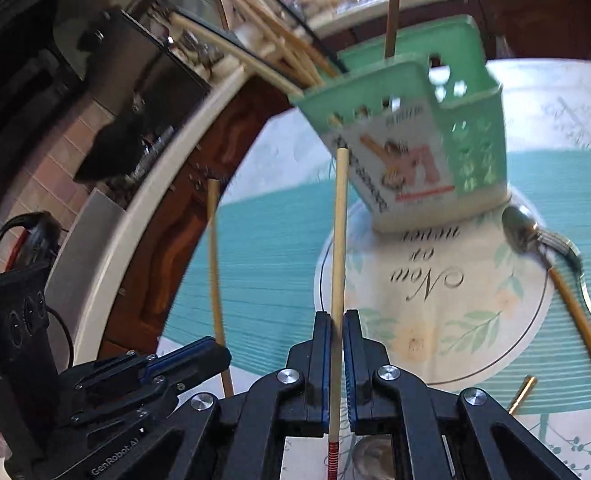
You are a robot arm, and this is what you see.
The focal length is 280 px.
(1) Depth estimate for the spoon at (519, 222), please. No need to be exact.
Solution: 172 millimetres.
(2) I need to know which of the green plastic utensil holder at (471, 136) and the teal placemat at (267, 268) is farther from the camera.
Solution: The teal placemat.
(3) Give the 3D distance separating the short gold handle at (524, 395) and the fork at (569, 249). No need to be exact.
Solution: 116 millimetres.
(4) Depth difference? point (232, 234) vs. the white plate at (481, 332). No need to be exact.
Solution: 254 millimetres.
